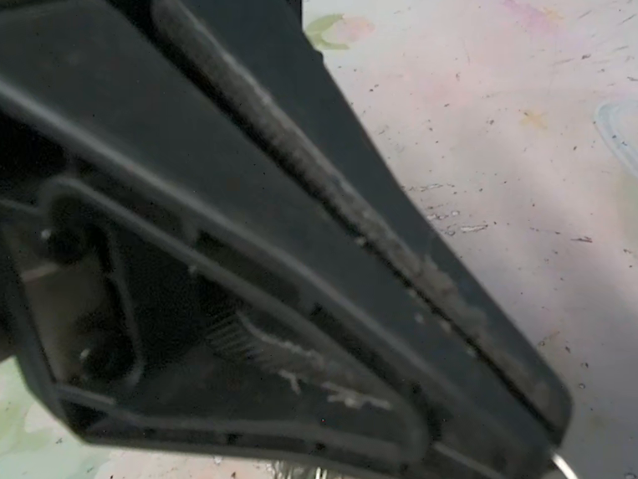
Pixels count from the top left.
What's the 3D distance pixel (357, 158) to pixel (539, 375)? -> 33 mm.
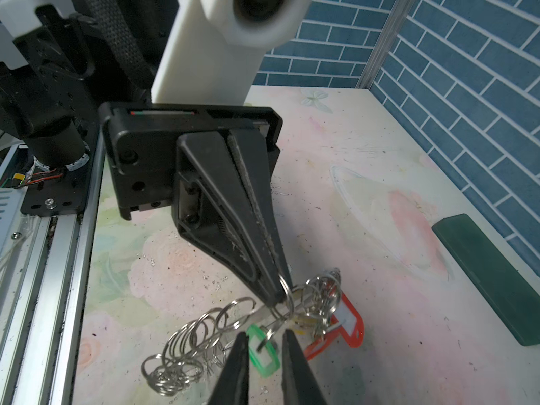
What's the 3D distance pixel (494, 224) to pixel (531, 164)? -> 125 mm.
